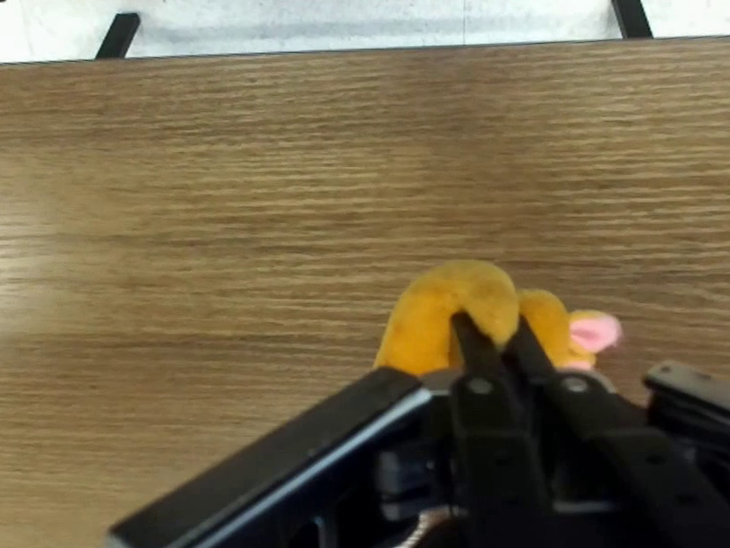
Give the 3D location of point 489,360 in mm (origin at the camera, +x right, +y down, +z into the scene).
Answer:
(27, 19, 141)

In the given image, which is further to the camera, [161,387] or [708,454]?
[161,387]

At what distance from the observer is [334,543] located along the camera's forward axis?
96 millimetres

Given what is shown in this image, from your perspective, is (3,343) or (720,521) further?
(3,343)

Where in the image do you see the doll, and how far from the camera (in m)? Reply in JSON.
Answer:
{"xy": [423, 324], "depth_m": 0.166}

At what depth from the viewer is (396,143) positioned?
0.769 feet

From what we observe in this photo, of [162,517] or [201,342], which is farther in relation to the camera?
[201,342]

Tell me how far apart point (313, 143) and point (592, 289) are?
0.380ft

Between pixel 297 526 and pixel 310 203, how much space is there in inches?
6.51

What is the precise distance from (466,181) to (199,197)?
99 mm

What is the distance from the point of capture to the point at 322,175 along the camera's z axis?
0.792 ft

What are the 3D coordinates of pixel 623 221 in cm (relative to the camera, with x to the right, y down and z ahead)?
(9.3, -1.9, 23.3)

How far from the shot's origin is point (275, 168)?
24.2 centimetres

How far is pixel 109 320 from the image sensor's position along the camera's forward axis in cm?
27.1

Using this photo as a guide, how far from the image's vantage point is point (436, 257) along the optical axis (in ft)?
0.805

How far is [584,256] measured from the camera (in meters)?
0.239

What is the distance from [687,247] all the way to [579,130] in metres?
0.059

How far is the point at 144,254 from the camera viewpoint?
26.0cm
